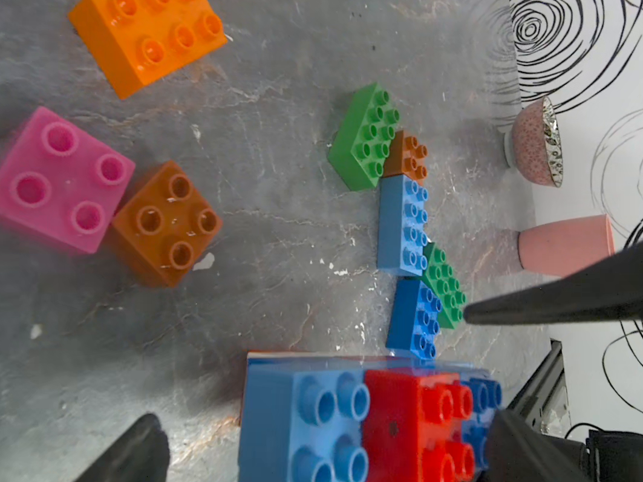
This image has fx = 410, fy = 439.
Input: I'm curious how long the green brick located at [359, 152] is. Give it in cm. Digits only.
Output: 7
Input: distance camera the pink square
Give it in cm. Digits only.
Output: 12
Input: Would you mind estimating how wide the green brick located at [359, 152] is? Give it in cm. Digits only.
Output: 3
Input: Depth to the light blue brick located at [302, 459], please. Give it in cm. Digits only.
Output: 10
